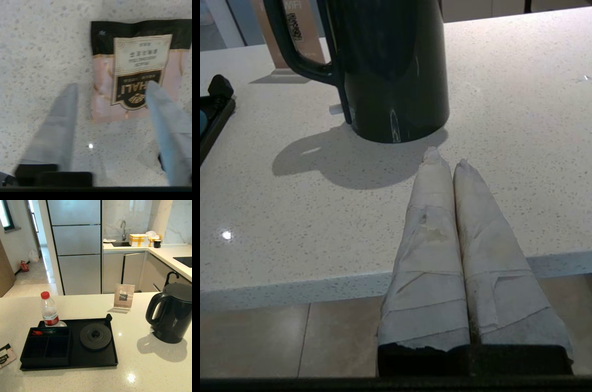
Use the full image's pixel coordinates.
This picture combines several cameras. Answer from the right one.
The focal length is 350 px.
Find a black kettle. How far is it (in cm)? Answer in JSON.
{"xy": [384, 66], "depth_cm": 38.1}
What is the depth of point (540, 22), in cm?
67.7
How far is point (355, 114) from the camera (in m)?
0.437
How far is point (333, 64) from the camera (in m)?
0.413
